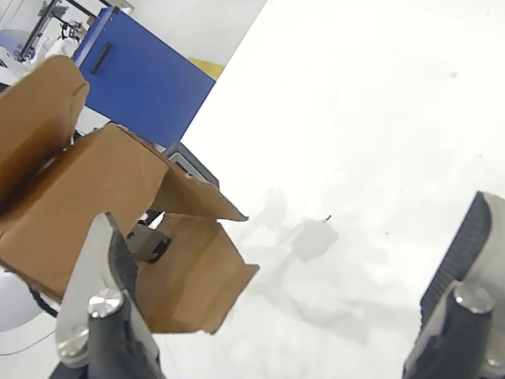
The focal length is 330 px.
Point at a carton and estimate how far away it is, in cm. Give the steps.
Position in the image: (10, 167)
Endpoints: (35, 288), (156, 150)
Span in the image = sqrt((156 - 35)^2 + (288 - 150)^2) = 184 px
Physical span ≈ 8.6 cm
Depth = focal length * physical span / span in the image = 330 * 8.6 / 184 = 15.4 cm
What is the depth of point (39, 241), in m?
0.143
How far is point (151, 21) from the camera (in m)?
4.502
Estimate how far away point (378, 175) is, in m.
0.370
